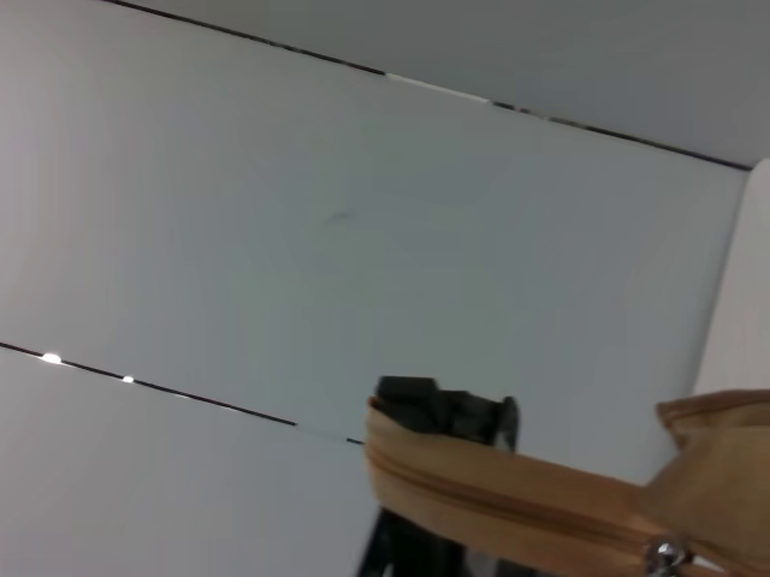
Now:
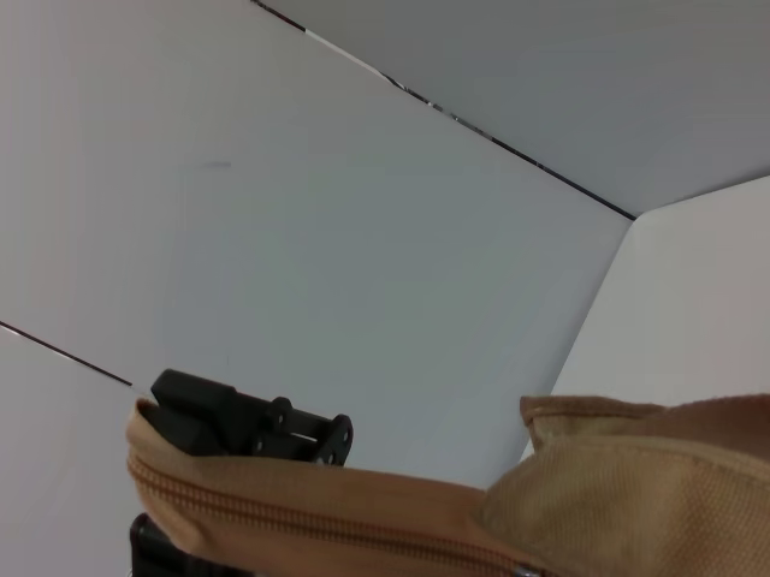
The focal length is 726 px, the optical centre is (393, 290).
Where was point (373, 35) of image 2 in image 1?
[452, 62]
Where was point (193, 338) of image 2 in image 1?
[347, 373]
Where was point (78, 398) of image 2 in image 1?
[261, 445]
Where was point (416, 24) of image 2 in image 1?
[490, 42]
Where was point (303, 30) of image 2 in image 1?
[384, 74]
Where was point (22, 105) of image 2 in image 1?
[164, 201]
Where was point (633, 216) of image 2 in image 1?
[749, 167]
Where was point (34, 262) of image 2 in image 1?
[201, 334]
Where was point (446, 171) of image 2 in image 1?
[548, 168]
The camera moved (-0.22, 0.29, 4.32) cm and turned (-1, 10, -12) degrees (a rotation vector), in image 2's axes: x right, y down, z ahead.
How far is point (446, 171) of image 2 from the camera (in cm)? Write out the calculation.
In image 1: (548, 168)
Lens distortion: small
With the camera's turn undone = (548, 168) rotated by (1, -10, 12) degrees = (443, 179)
Shift in y = 179 - 171 = 8 px, too small to triangulate
Depth by eye ≈ 80.2 cm
